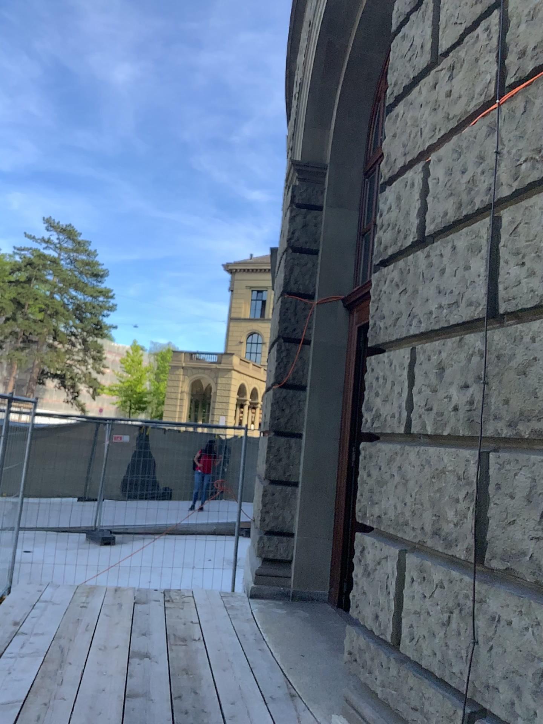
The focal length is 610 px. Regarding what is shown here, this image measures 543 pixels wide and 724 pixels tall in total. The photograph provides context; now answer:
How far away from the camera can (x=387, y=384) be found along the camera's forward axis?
330 centimetres

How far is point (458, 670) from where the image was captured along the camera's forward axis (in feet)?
7.97

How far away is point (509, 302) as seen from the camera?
2441mm

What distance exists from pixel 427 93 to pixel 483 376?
5.61 ft

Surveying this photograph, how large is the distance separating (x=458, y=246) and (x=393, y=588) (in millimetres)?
1676

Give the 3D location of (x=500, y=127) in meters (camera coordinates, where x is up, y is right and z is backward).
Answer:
(0.99, 1.00, -2.64)

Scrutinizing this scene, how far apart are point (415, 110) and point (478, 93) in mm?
576

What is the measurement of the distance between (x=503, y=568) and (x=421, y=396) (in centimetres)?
92

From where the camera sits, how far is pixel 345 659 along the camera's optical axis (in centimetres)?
336

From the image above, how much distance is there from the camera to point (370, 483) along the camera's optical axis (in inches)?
132

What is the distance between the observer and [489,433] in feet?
8.02

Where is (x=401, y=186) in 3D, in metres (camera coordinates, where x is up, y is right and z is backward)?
(0.96, 0.75, -3.46)

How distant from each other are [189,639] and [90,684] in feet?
3.37

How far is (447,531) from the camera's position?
2.62 meters

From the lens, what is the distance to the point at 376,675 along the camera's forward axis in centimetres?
299

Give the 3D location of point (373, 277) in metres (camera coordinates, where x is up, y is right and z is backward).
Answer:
(0.46, 0.61, -3.60)

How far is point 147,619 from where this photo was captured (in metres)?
4.97
